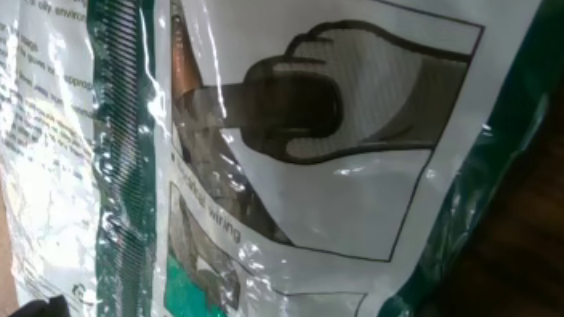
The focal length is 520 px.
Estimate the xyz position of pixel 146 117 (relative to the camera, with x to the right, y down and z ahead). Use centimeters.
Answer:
(-2.8, -0.9, 10.6)

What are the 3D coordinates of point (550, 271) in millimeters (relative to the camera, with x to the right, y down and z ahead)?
(41, 17, 84)

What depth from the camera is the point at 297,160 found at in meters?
0.085

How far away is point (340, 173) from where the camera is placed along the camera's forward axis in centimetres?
8.4

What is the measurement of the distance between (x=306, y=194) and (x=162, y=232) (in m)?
0.043

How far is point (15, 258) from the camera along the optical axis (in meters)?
0.184

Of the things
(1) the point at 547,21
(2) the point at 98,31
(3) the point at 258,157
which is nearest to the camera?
(1) the point at 547,21

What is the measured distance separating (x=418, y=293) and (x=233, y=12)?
57 millimetres

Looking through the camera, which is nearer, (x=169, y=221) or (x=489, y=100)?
(x=489, y=100)

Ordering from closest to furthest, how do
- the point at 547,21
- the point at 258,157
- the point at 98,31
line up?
the point at 547,21, the point at 258,157, the point at 98,31

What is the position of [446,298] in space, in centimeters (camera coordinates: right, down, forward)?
(2.9, 2.5, 9.7)

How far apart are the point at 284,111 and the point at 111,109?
1.98 inches

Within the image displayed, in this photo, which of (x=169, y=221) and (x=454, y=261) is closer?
(x=454, y=261)

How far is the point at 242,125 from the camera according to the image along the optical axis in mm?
86

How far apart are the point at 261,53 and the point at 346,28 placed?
14 millimetres

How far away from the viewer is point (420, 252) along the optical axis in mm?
88

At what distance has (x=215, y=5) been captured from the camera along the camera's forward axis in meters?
0.079

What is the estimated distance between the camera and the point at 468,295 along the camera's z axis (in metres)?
0.094

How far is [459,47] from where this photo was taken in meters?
0.071

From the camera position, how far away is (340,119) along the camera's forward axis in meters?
0.080

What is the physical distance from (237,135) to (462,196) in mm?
36
